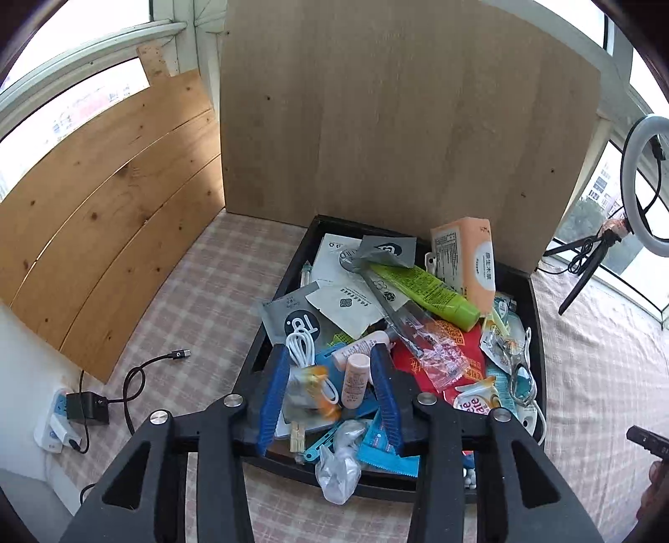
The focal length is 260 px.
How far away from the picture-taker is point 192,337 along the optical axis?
0.291 metres

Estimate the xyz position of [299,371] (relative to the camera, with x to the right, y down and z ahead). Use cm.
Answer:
(-2.9, 8.5, 22.8)

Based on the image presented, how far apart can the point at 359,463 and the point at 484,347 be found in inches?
6.37

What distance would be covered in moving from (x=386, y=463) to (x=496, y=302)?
0.752ft

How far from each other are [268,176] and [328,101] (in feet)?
0.503

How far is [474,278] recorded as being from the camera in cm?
24.3

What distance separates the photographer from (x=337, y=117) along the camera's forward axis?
29.0 centimetres

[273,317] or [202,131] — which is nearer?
[273,317]

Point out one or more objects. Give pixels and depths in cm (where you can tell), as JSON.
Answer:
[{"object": "black container", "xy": [268, 347]}, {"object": "orange tissue pack", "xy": [468, 261], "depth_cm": 24.7}, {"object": "heaped tray", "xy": [537, 334], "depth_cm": 25.5}, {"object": "blurred silver-and-orange snack packet", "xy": [307, 386], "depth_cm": 21.9}]

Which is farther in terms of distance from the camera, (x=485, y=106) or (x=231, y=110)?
(x=231, y=110)

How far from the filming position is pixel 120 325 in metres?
0.265

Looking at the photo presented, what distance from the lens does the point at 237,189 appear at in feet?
1.330

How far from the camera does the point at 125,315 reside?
0.272 m

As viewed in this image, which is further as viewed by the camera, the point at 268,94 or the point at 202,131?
the point at 202,131

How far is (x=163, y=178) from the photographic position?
1.007 feet

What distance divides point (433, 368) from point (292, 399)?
0.135m

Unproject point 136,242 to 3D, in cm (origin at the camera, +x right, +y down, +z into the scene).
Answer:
(-27.0, -5.5, 28.3)

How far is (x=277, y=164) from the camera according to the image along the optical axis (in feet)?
1.173
